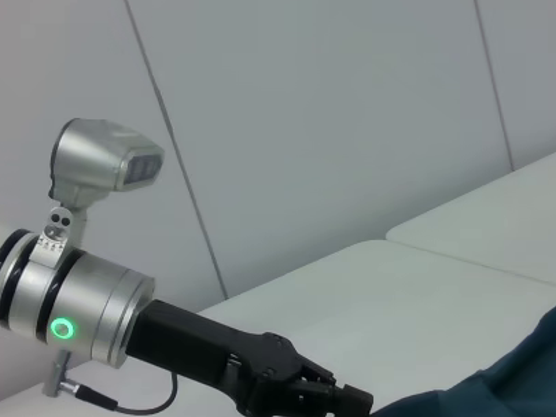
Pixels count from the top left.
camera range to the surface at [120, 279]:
49.6 cm
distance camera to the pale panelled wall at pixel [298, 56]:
90.4 cm
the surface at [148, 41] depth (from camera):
84.7 cm
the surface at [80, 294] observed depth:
48.3 cm
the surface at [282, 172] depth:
92.3 cm
